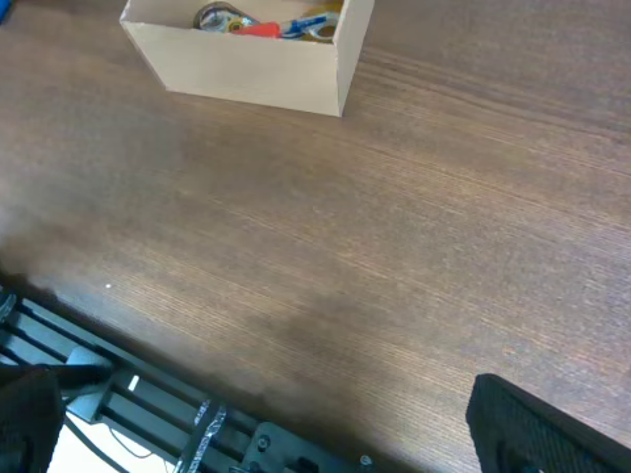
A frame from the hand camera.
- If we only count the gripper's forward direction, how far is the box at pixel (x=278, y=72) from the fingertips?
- 31.4 cm
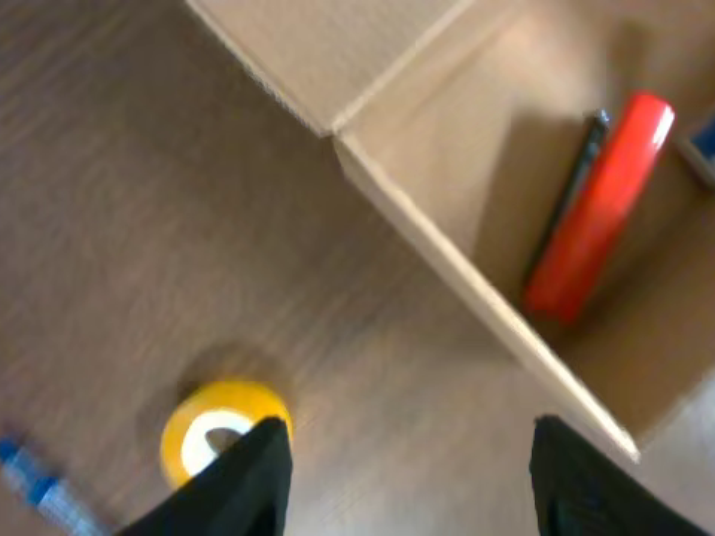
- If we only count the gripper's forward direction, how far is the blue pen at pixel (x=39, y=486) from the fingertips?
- 8.4 cm
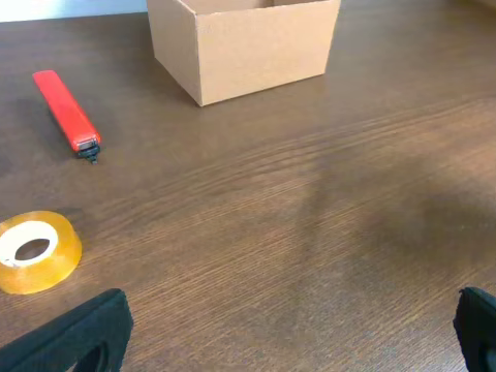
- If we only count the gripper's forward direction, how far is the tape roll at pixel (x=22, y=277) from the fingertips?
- 9.1 cm
